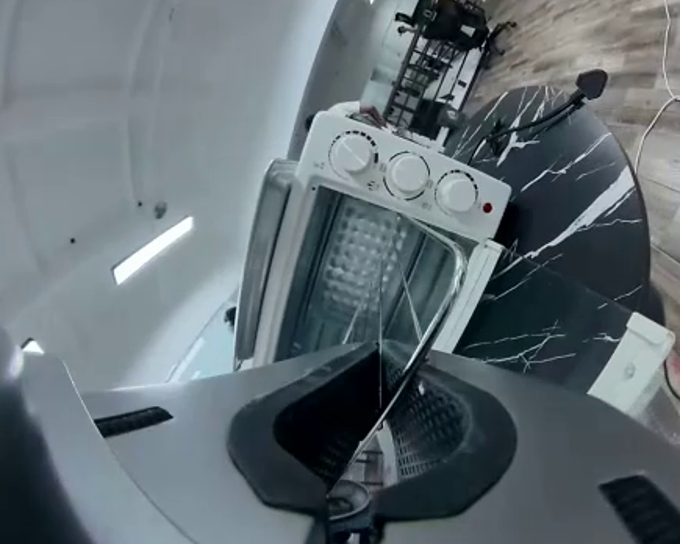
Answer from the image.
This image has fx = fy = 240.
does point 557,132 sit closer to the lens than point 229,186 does Yes
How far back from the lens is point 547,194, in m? 0.19 m
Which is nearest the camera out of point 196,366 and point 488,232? Point 488,232
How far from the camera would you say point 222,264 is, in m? 3.92 m
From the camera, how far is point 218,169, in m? 3.29 m
